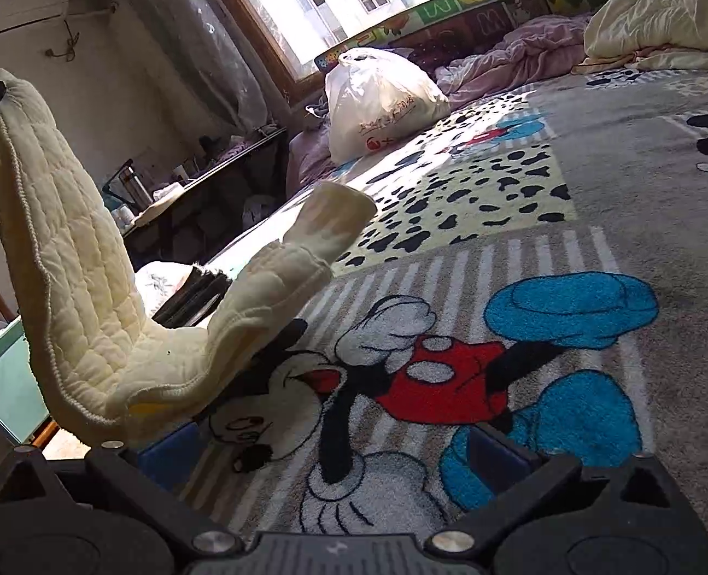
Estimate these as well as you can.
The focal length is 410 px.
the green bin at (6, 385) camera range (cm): 84.3
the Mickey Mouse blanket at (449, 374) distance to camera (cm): 22.8
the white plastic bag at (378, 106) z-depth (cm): 106.7
